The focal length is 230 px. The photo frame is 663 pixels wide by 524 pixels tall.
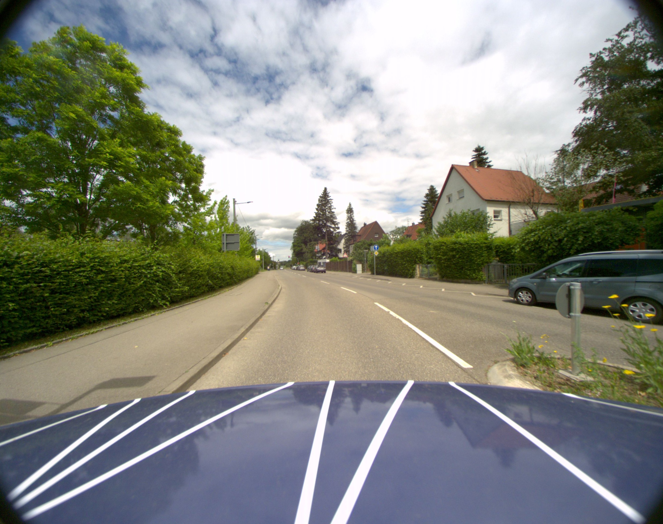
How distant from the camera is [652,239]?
7.69 metres

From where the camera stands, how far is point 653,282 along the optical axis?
543 centimetres

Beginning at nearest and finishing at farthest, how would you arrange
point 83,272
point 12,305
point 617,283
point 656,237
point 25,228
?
point 12,305 < point 83,272 < point 617,283 < point 25,228 < point 656,237

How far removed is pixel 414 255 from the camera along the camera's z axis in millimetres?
20085

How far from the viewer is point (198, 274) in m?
10.2

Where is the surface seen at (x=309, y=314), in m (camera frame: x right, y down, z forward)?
(-0.78, 1.65, 7.78)

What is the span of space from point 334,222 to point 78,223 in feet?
226

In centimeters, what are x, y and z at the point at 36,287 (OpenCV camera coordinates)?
(-555, 43, 436)

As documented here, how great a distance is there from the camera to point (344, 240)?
7878 centimetres

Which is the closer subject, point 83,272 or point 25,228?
point 83,272

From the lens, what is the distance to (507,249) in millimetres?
14643

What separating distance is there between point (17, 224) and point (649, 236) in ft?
62.4

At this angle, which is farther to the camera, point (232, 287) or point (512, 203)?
point (512, 203)

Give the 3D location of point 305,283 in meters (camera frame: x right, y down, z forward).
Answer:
(-2.33, 1.57, 19.86)

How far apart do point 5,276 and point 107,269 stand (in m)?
1.83

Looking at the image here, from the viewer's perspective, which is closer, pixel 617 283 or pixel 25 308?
pixel 25 308

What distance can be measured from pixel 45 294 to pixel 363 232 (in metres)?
58.1

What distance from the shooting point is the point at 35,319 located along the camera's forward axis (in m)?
4.41

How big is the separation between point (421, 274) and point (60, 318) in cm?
2034

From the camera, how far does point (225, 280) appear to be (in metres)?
14.5

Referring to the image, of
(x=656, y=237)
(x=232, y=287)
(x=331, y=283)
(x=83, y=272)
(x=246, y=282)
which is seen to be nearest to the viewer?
(x=83, y=272)

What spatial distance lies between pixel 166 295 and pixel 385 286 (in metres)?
12.4

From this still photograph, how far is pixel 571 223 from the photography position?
946 cm
